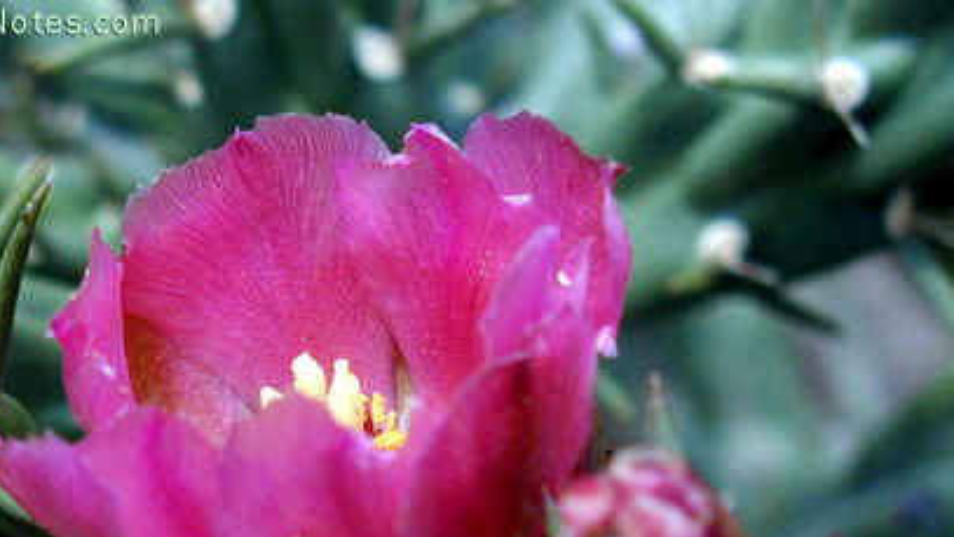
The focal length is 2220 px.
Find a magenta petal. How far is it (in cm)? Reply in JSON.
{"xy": [251, 266], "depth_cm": 17.0}
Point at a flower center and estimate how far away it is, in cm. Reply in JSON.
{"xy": [343, 399], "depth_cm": 16.9}
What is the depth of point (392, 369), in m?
0.177
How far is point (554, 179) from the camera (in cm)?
16.1
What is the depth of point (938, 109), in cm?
22.9
